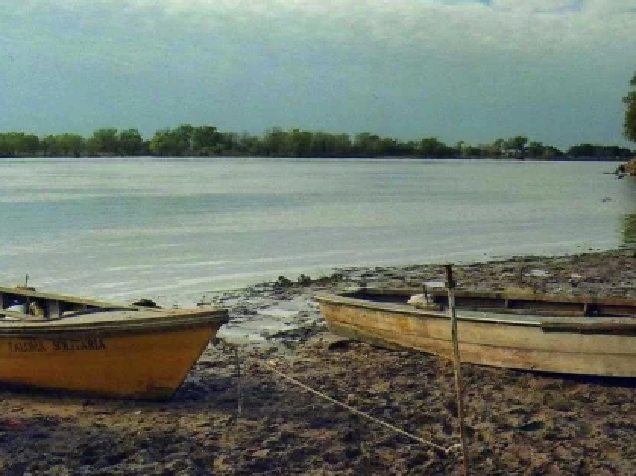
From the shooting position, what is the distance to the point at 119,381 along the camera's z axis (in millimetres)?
8588

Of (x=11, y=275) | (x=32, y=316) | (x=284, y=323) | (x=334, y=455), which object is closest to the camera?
(x=334, y=455)

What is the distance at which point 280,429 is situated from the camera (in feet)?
24.9

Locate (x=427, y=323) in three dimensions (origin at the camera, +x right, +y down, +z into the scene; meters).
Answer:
(1.30, 1.03, 10.01)

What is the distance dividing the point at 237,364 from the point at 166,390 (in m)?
1.43

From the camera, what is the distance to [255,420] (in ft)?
25.9

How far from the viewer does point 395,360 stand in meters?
10.3

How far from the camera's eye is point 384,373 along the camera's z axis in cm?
962

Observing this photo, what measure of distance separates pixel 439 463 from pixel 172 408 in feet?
9.86

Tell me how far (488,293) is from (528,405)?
123 inches

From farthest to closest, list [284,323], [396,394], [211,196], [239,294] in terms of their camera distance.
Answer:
[211,196] > [239,294] > [284,323] > [396,394]

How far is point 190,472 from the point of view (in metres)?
6.46

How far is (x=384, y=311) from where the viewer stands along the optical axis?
34.4 feet

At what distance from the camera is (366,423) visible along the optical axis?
7.75 metres

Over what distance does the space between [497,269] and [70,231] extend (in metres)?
18.0

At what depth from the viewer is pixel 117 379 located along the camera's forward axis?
859 centimetres

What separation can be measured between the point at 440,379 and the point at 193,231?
2210 cm

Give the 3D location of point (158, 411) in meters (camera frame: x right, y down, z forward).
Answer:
(-1.60, 1.75, 8.32)

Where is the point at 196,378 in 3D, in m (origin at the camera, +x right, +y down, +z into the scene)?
(-1.40, 1.62, 9.55)

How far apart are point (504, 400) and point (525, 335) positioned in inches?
36.2

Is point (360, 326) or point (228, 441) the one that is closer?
point (228, 441)

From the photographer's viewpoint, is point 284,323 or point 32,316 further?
point 284,323
